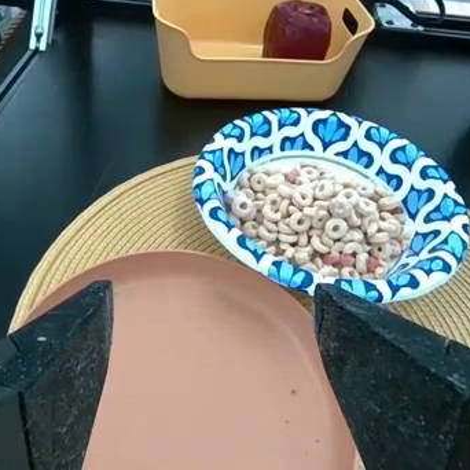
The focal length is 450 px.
[request] Taking the dark red apple as zero, is the gripper's sideways error toward the camera's right or left?
(1) left
(2) right
[reply] 1
[request] Which side of the dark red apple do I put my fingers on to slide it closer to the gripper, left or right, in the camera view?
(1) right
(2) left
[reply] 1
